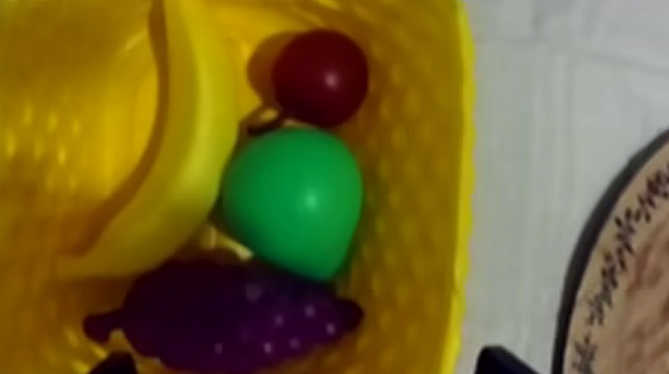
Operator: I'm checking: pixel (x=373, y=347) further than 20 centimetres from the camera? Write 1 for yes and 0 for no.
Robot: 1
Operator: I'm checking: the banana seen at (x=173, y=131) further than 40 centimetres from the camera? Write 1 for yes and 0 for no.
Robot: 0
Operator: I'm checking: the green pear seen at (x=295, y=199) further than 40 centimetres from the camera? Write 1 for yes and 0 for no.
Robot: 0
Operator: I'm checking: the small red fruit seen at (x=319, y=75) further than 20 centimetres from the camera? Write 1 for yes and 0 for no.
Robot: 1
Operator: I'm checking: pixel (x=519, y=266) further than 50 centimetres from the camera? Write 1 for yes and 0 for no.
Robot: 0
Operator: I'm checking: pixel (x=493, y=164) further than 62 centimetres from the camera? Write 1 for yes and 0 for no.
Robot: 0
